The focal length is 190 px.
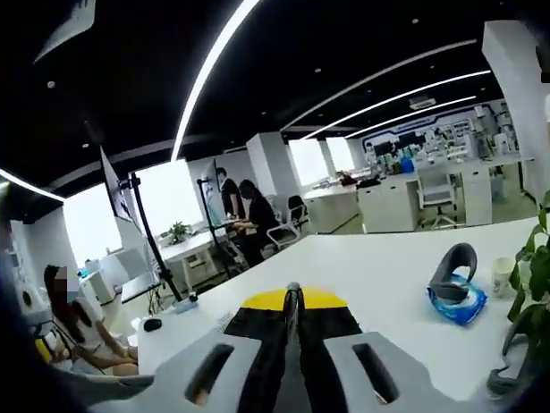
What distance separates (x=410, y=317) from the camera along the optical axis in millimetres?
303

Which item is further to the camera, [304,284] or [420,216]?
[420,216]

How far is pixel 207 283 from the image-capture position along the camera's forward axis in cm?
273.4

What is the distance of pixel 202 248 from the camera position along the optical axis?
87.85 inches

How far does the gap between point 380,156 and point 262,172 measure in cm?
358.8

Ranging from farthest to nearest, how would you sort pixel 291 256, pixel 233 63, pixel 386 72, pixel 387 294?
1. pixel 386 72
2. pixel 233 63
3. pixel 291 256
4. pixel 387 294

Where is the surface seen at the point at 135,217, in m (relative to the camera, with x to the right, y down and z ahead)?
(-3.347, 0.277, 3.613)

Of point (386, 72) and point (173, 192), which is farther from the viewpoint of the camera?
point (173, 192)

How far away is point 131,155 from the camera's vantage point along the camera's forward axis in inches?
127.71

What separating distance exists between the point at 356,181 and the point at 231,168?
336.1 centimetres

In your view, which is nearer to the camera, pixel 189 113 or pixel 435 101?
pixel 189 113

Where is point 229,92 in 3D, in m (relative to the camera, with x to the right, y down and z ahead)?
(-0.766, -1.824, 2.590)

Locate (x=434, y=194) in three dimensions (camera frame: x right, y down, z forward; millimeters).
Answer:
(1939, -142, 1709)

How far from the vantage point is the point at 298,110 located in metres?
3.90

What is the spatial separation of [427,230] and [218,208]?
2.65m

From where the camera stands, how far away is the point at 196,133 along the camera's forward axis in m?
3.71

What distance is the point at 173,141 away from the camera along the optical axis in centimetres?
359.6

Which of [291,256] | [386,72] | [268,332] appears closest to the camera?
[268,332]

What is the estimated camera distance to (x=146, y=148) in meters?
3.35

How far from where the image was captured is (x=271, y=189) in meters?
4.63

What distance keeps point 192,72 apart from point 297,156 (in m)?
3.99

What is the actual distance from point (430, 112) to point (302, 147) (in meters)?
4.46

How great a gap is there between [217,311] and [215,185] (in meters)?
1.52
